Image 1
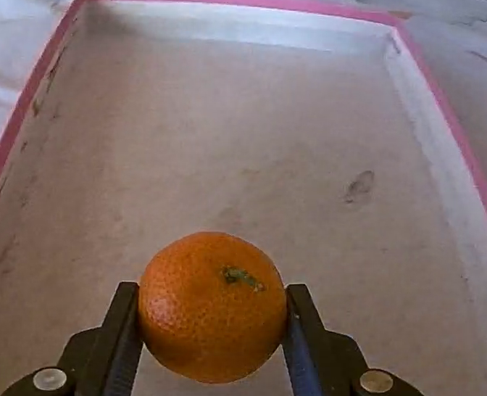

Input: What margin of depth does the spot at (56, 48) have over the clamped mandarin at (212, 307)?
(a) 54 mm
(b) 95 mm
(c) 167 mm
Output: (b) 95 mm
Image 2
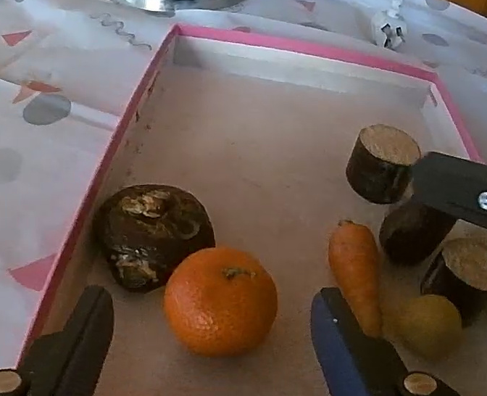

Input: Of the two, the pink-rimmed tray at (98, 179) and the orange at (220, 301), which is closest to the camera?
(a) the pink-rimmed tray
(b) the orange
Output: (b) the orange
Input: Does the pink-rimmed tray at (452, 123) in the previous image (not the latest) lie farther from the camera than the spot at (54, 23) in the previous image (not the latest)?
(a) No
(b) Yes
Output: (a) No
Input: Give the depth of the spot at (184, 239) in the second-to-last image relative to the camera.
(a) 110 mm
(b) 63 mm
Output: (a) 110 mm
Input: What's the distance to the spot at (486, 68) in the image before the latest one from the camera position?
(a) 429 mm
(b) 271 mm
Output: (b) 271 mm
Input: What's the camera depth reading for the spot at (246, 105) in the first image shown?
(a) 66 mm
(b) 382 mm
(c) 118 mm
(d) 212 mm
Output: (d) 212 mm
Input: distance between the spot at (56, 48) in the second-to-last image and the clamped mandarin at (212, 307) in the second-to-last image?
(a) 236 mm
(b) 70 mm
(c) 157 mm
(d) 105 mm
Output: (c) 157 mm
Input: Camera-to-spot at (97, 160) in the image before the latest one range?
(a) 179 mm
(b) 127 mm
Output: (a) 179 mm
